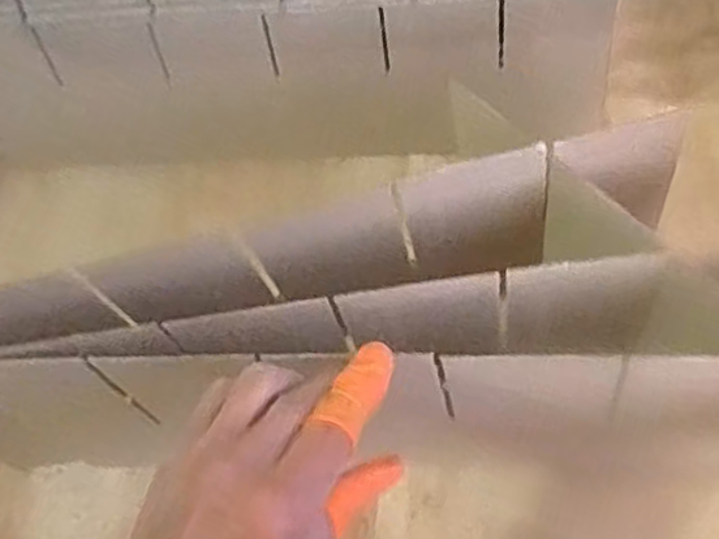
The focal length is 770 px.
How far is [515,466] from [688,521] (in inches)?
4.35

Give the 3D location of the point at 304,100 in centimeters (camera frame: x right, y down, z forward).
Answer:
(-4.1, -13.3, 60.3)

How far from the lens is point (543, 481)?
496 mm

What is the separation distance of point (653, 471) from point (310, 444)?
272 millimetres

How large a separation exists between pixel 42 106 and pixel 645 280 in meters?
0.497

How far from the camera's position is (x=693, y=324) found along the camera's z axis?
0.364 meters

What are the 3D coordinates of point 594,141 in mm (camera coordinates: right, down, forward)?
(129, -70, 404)

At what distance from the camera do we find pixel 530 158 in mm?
398

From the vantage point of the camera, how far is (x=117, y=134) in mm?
658

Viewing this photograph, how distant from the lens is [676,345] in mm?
373

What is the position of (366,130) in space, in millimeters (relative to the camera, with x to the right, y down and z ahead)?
(8, -114, 626)

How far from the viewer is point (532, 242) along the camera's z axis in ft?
1.575

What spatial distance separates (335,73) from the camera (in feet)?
1.913

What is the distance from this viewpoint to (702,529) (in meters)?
0.467

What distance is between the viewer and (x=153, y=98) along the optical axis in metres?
0.624
